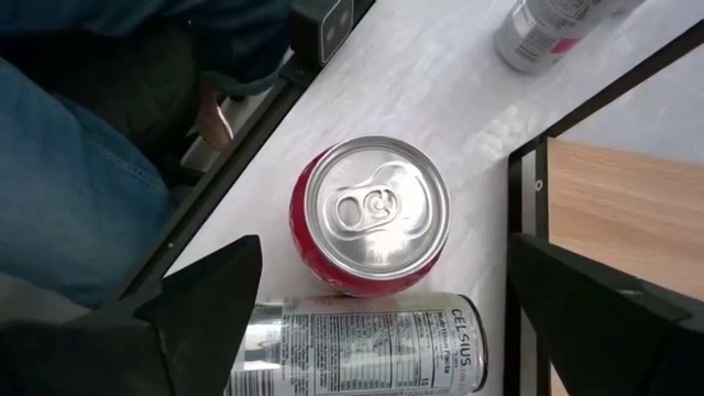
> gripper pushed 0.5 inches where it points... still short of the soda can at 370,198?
Yes
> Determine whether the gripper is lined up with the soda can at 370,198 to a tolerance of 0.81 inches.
Yes
